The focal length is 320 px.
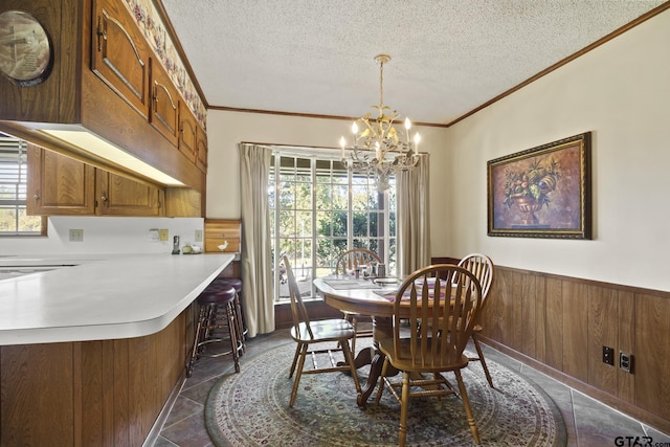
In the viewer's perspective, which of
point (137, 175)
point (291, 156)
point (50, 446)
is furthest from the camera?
point (291, 156)

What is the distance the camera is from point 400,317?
1.82 metres

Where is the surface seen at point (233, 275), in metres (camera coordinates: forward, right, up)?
(3.53, -1.12, -0.58)

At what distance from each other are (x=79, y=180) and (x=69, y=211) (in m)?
0.27

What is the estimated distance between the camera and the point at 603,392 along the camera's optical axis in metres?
2.22

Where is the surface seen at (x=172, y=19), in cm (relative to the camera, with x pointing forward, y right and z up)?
(210, -107, 134)

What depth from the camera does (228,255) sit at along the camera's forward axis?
3.11 m

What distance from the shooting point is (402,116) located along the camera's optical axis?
3854mm

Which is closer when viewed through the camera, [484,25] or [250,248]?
[484,25]

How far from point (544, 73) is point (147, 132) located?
3.10 meters

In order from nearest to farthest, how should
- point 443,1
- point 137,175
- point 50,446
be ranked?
point 50,446
point 443,1
point 137,175

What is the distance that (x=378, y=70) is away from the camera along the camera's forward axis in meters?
2.73

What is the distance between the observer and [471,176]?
370 centimetres

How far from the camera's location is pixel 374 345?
2.43m

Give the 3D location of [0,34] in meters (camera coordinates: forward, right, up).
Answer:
(1.06, -1.11, 0.63)

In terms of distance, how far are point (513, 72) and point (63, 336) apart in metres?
3.40

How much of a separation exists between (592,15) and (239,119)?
3.15 meters

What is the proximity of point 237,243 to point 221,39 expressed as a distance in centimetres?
194

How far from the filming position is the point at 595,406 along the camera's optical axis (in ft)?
7.08

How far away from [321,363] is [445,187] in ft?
8.75

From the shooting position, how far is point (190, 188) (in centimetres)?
316

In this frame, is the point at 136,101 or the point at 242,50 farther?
the point at 242,50

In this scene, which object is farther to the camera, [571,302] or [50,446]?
[571,302]
